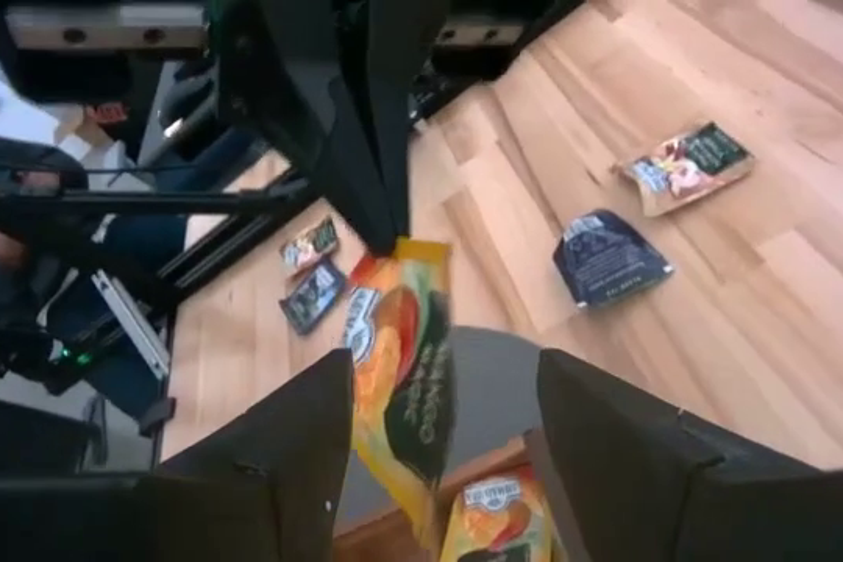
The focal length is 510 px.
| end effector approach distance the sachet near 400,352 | 0.7 inches |
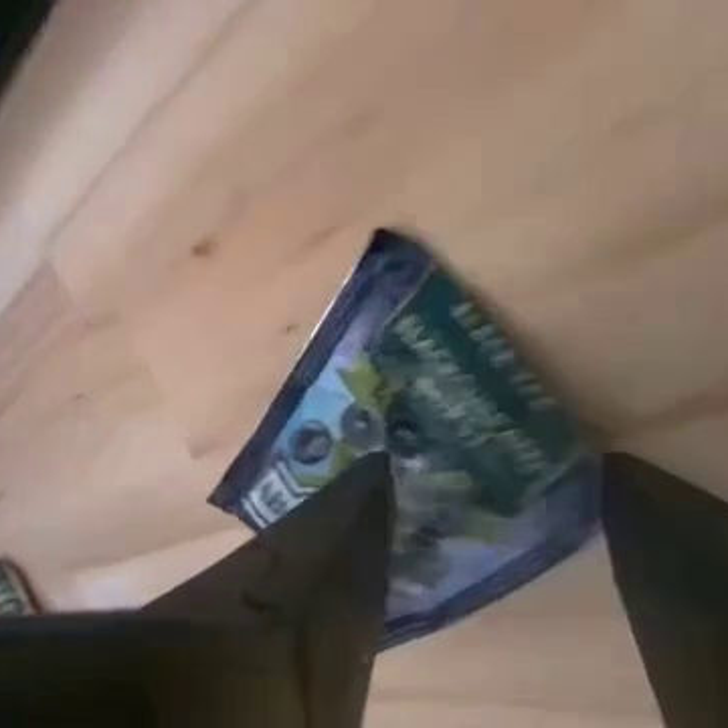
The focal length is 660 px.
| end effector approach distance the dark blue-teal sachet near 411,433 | 0.5 inches |
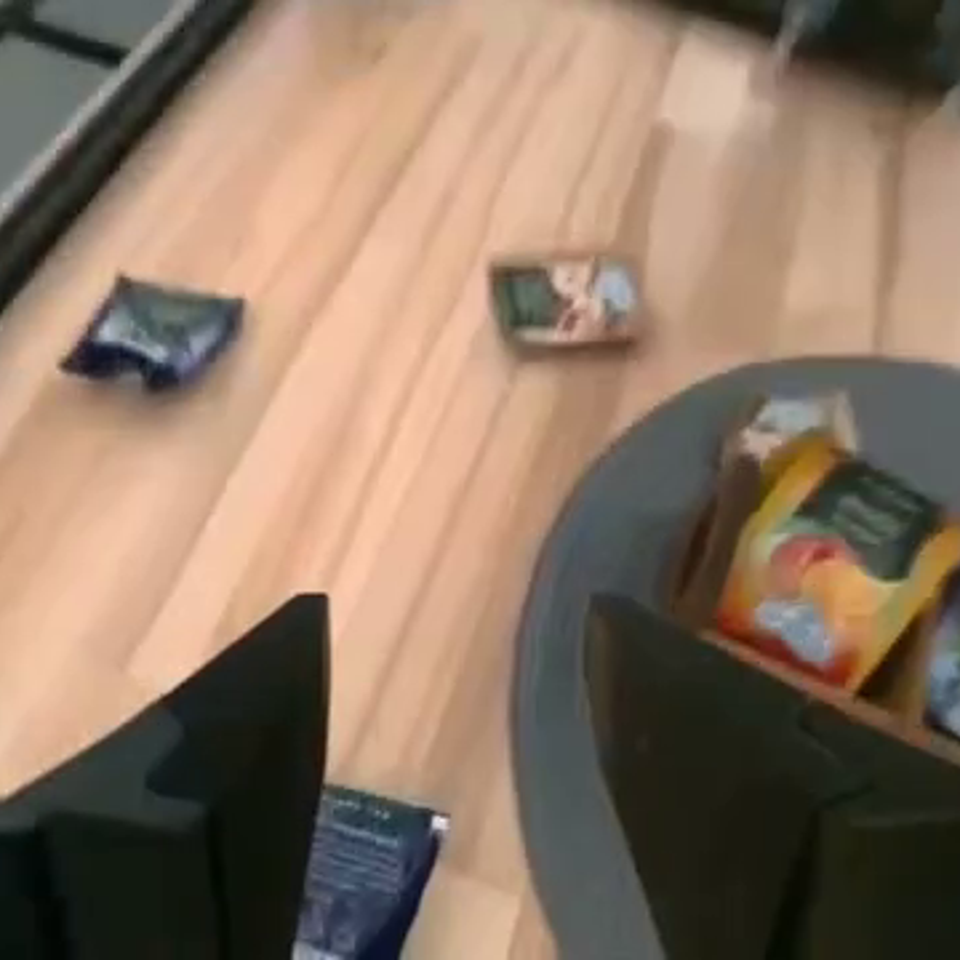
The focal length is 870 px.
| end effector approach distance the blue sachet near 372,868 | 4.7 inches |
